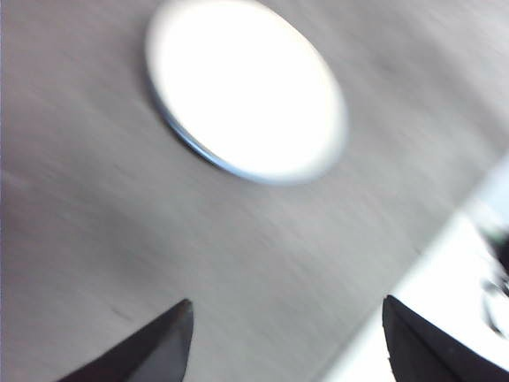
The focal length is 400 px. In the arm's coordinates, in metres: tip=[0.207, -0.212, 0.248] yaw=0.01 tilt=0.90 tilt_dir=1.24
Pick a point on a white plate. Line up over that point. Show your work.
White plate: at (248, 88)
Going straight down, the gripper lands at: (178, 375)
Error right in the picture ≈ 0.038 m
Error up in the picture ≈ 0.287 m
Picture right, in the arm's axes = (cos(yaw), sin(yaw)) = (cos(0.01), sin(0.01)) = (1.000, 0.010)
Picture up, in the arm's axes = (-sin(yaw), cos(yaw)) = (-0.010, 1.000)
Move = error right * picture right + error up * picture up = 0.038 * (1.000, 0.010) + 0.287 * (-0.010, 1.000) = (0.035, 0.287) m
New position = tip + move = (0.207, -0.212) + (0.035, 0.287) = (0.242, 0.075) m
Length of the move = sqrt(0.035^2 + 0.287^2) = 0.289 m
Lined up before the move (within 0.02 m)? 0.289 >= 0.02, so no
